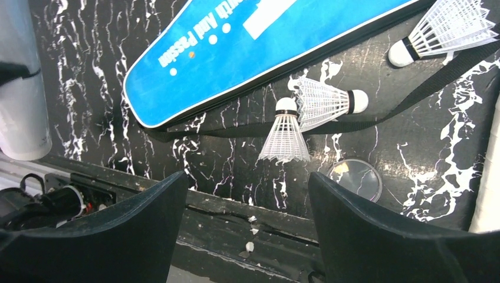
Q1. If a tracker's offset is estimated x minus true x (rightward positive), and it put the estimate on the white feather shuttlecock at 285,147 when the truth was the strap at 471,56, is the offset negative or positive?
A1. Negative

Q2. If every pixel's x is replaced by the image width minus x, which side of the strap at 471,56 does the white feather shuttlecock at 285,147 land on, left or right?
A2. Right

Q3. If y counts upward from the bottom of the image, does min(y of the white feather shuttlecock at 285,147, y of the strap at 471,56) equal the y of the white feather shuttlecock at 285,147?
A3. Yes

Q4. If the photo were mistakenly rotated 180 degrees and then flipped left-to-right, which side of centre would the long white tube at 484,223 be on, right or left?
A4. Right

